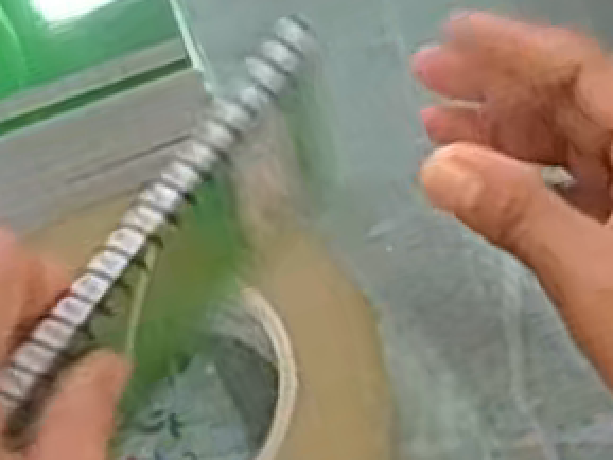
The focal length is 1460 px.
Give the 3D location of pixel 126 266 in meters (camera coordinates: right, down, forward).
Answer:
(-0.039, 0.008, 0.324)

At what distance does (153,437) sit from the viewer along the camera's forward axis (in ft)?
1.544

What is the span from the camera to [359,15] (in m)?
0.524

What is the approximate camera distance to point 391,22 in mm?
521

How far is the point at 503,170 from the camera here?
35.2 cm

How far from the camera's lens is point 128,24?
43.9cm

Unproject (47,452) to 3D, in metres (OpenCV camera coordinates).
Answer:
(-0.051, 0.044, 0.301)

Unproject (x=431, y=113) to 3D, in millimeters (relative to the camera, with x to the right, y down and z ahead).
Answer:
(35, -33, 409)

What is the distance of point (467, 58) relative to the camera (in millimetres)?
384

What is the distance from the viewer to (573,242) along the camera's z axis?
13.52 inches

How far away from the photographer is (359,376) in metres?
0.426

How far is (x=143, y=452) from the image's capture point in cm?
46.8
